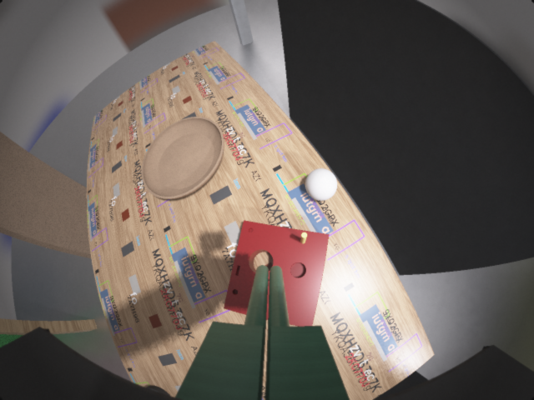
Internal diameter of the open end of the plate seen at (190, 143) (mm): 208
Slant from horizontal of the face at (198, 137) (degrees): 1
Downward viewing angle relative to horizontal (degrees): 68
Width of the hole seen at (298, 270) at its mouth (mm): 25
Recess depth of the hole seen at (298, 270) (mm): 15
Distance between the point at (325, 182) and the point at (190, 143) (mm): 332
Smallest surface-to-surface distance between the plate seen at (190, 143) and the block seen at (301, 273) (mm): 117
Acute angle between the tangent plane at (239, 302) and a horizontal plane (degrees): 0
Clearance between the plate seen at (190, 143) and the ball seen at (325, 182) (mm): 174
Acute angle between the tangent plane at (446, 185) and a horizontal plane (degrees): 90
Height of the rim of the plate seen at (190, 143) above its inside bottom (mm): 27
